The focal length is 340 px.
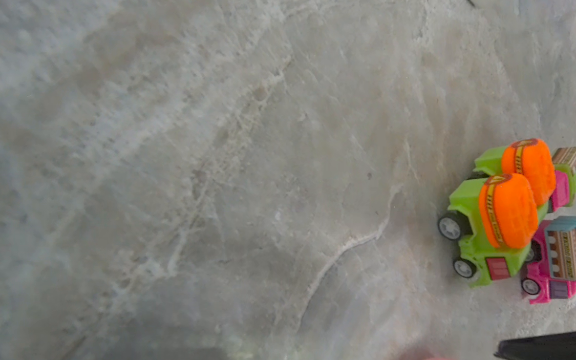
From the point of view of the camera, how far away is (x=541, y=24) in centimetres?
24.1

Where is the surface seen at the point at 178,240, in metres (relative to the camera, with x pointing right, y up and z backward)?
(-0.029, -0.016, -0.101)

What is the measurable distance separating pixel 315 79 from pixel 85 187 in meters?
0.078

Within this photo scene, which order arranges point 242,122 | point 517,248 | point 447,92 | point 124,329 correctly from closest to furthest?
point 124,329, point 242,122, point 517,248, point 447,92

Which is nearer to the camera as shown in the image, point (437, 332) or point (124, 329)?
point (124, 329)

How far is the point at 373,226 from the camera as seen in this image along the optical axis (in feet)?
0.449

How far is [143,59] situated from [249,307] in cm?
7.2

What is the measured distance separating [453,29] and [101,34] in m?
0.163

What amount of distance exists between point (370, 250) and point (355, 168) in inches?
1.24

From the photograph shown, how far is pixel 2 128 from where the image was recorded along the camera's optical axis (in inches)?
3.40

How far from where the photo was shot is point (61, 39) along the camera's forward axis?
0.093m

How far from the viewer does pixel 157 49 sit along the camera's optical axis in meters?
0.103

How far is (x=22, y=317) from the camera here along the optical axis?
8.4cm

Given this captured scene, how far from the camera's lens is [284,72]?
12.3 cm

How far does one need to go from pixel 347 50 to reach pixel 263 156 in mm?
57

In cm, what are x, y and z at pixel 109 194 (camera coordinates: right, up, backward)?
(-4.3, -0.4, -9.4)

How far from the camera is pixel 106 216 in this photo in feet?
0.307

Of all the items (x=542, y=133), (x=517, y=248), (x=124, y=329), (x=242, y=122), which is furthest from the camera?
(x=542, y=133)

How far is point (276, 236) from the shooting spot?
0.115 meters

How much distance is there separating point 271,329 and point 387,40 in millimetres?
121

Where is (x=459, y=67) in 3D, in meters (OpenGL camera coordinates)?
(0.094, 0.057, -0.178)

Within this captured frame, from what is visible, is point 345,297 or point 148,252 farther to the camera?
point 345,297

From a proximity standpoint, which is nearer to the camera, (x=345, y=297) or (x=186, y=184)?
(x=186, y=184)
